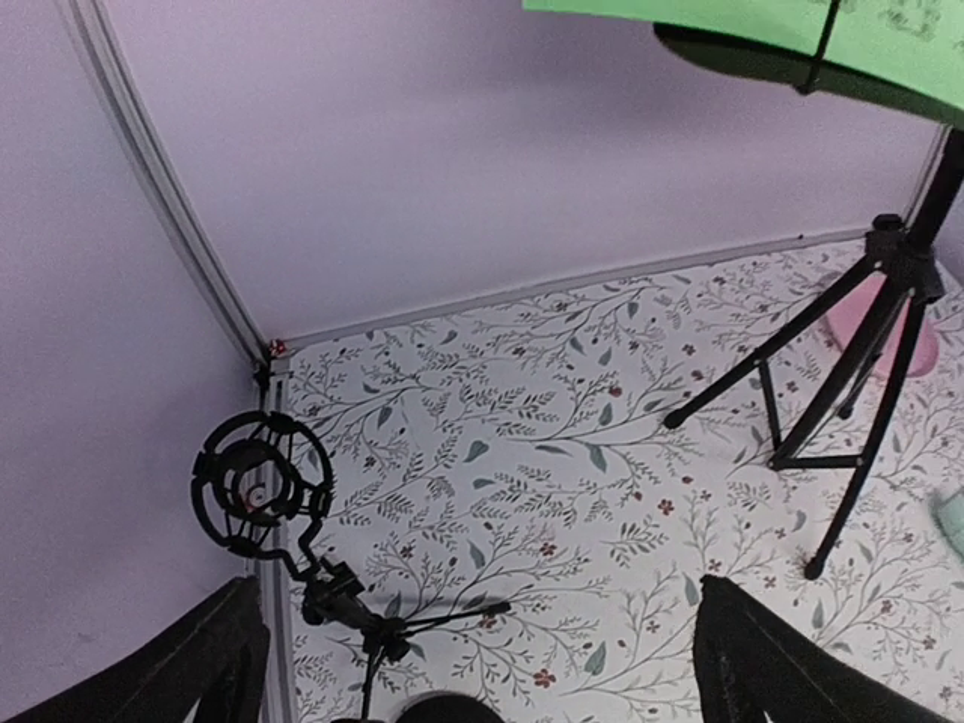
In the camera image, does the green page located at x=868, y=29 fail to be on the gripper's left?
yes
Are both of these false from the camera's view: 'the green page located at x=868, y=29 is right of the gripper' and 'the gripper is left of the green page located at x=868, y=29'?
no
